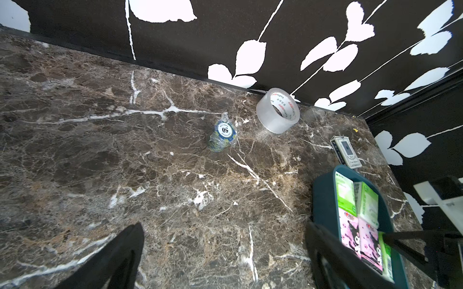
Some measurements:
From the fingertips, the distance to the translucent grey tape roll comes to 0.385 metres.
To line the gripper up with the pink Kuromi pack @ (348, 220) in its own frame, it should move 0.219 metres right and 0.167 metres down.
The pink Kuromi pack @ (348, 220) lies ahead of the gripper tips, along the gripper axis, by 0.139 metres.
